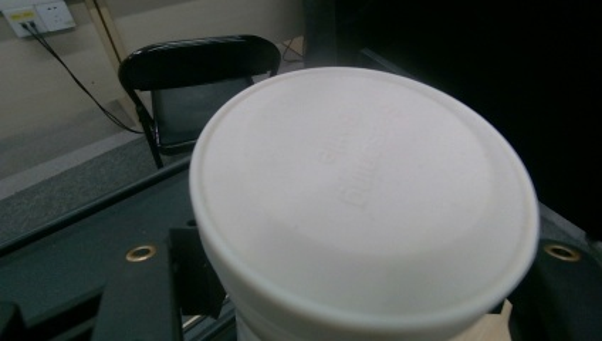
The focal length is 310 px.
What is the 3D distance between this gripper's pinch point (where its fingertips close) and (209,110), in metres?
1.183

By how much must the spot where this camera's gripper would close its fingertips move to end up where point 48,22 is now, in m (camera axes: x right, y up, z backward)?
(-1.151, 0.681, -1.272)

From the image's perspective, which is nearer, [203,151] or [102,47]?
[203,151]

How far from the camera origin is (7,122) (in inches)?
60.04

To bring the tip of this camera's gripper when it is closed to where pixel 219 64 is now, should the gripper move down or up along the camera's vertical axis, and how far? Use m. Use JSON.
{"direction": "up", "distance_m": 0.330}

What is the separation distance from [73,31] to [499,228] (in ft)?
6.367

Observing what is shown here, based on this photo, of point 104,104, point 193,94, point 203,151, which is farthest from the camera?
point 104,104

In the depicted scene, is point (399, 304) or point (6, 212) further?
point (6, 212)

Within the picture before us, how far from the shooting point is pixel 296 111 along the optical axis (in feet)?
0.293

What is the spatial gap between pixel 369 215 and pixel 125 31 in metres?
1.965

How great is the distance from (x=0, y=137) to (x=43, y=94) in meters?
0.300

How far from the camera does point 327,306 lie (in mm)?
56

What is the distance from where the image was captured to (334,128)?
8.6cm

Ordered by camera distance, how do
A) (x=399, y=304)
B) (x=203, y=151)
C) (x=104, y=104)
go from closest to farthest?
(x=399, y=304), (x=203, y=151), (x=104, y=104)

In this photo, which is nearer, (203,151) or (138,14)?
(203,151)

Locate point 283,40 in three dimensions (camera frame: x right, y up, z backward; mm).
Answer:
(-137, 998, -2355)

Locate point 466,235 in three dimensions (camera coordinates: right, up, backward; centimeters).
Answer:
(3.6, -1.4, -6.7)

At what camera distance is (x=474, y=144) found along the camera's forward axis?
0.084 metres

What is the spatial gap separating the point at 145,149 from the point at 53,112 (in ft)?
1.648

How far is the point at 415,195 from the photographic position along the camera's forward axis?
0.238ft

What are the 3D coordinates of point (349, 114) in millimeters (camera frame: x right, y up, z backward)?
(14, 16, -90)

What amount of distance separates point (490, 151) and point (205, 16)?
2102mm

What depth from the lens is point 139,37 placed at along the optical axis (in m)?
1.681

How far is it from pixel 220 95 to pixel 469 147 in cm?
128.4

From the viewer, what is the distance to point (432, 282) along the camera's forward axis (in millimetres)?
59

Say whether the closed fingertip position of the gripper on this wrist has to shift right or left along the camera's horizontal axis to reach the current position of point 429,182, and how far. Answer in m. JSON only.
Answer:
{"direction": "right", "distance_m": 0.022}

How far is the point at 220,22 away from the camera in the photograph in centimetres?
194.5
